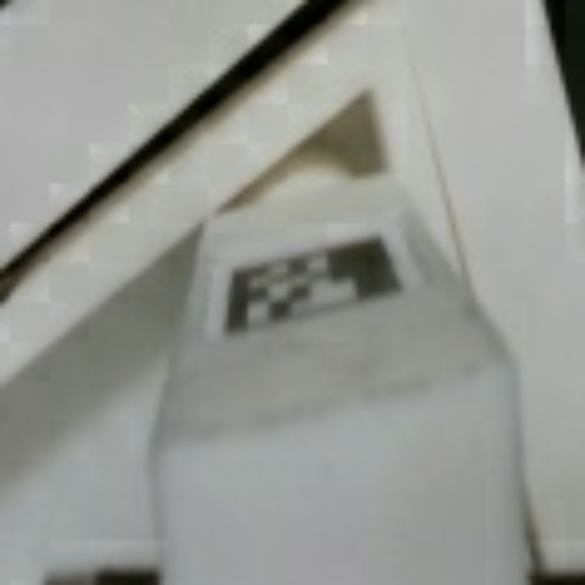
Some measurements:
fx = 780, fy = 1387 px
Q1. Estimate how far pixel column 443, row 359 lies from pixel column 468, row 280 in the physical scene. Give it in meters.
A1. 0.059m

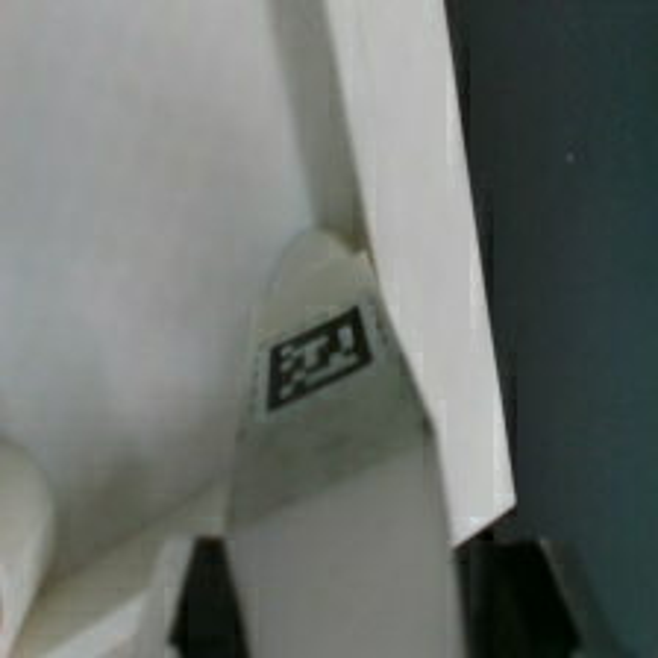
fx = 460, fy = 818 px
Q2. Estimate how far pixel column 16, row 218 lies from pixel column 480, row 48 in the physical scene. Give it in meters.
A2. 0.148m

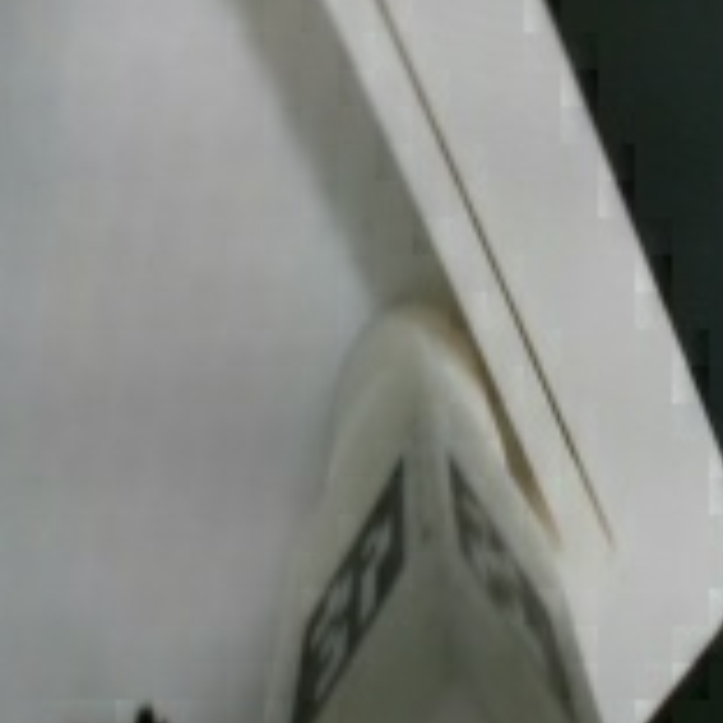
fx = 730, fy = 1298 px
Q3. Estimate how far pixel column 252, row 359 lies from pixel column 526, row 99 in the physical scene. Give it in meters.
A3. 0.065m

